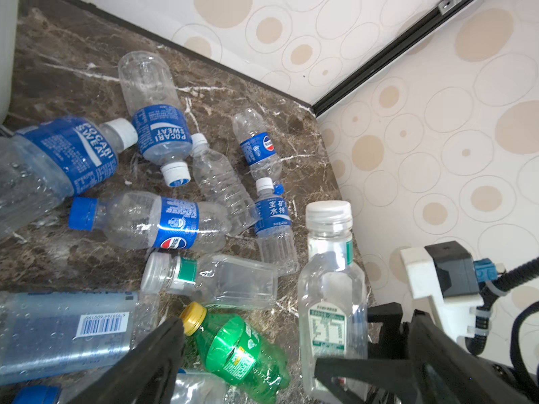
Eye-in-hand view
Turn this photo upside down. Is the yellow cap near 193,314 then to the right or left of the gripper? Answer: right
Which direction, right or left, do you sweep the yellow cap near 193,314 to get it farther from the gripper, as the camera sees it? Answer: left
